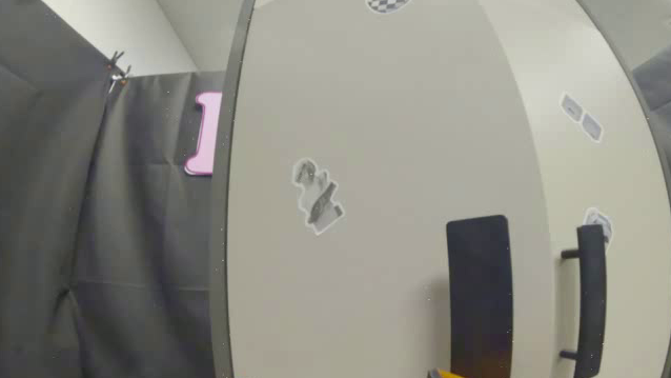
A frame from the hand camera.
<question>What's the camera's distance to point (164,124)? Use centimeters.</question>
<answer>103.8 centimeters.</answer>
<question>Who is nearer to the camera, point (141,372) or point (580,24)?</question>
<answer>Point (580,24).</answer>
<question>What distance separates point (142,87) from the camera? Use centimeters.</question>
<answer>107.2 centimeters.</answer>
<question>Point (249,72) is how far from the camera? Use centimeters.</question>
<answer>35.4 centimeters.</answer>
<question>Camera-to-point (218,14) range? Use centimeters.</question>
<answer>216.1 centimeters.</answer>
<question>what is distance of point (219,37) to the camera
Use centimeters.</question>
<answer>242.6 centimeters.</answer>
